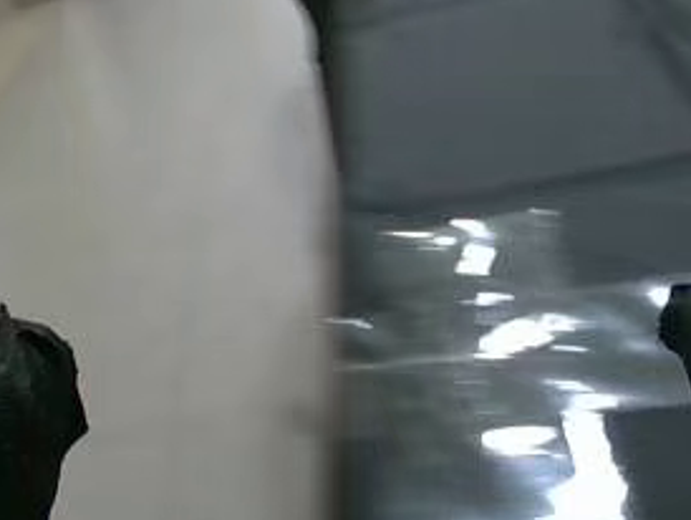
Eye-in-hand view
Q1. Which one is farther, camera-wise: pixel [477, 94] or pixel [477, 185]?
A1. Between pixel [477, 94] and pixel [477, 185], the one lying at greater depth is pixel [477, 94].

Q2. Which one is farther, camera-wise: pixel [561, 233] or pixel [452, 483]?
A2. Between pixel [561, 233] and pixel [452, 483], the one lying at greater depth is pixel [561, 233].

Q3. What's the camera depth reading for pixel [571, 160]? In centimetres, please. Roughly is fine.
A3. The camera sees pixel [571, 160] at a depth of 38 cm.

Q4. Give an estimate of the distance between pixel [477, 185] and pixel [477, 94]. In centimetres, please. Roughly is fine.
A4. Measured point to point, pixel [477, 185] and pixel [477, 94] are 8 cm apart.

Q5. For this image, determine the depth of pixel [611, 82]. In centimetres, please. Roughly is fine.
A5. From where the picture was taken, pixel [611, 82] is about 42 cm away.

Q6. How far is pixel [452, 483] located from pixel [611, 82]? In centimetres, please. Roughly is fine.
A6. Pixel [611, 82] lies at a distance from pixel [452, 483] of about 23 cm.

Q7. distance camera pixel [495, 104]
In centimetres, please. Roughly is fine.
A7. From the lens, pixel [495, 104] is about 43 cm away.

